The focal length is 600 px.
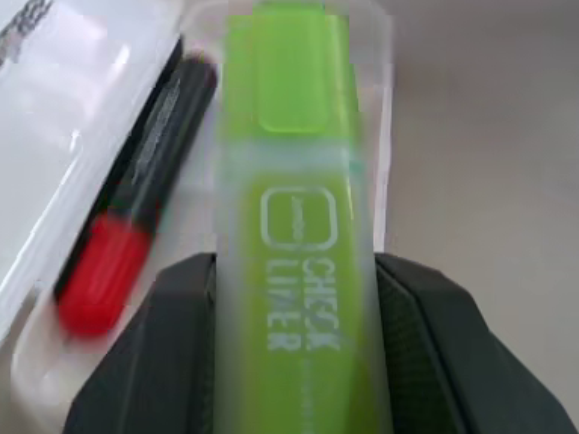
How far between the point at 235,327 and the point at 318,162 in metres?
0.029

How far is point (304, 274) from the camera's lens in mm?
82

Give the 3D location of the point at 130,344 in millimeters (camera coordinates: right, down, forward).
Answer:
(-19, 15, 69)

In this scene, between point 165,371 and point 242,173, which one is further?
point 242,173

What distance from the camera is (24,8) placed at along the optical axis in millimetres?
183

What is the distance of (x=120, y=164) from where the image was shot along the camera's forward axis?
208mm

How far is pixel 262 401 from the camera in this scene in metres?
0.074

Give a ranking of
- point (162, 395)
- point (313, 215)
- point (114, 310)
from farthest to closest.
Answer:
point (114, 310) → point (313, 215) → point (162, 395)

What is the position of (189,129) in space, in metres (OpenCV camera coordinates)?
(-0.038, -0.033, 0.228)

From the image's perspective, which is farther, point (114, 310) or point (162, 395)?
point (114, 310)

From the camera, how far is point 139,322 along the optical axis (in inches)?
2.88

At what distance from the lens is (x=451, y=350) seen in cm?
6.8

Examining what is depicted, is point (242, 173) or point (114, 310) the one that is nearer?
point (242, 173)

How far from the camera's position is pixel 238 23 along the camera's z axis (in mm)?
116

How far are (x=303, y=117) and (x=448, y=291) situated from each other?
1.45 inches

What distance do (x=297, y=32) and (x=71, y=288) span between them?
0.344 feet

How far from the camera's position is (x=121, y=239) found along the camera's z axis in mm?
184

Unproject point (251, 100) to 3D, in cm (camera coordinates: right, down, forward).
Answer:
(-0.6, -1.9, 10.0)

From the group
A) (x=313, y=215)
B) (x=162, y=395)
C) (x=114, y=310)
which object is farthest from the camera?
(x=114, y=310)

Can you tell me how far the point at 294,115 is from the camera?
0.319 feet

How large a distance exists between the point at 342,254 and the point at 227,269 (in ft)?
0.054
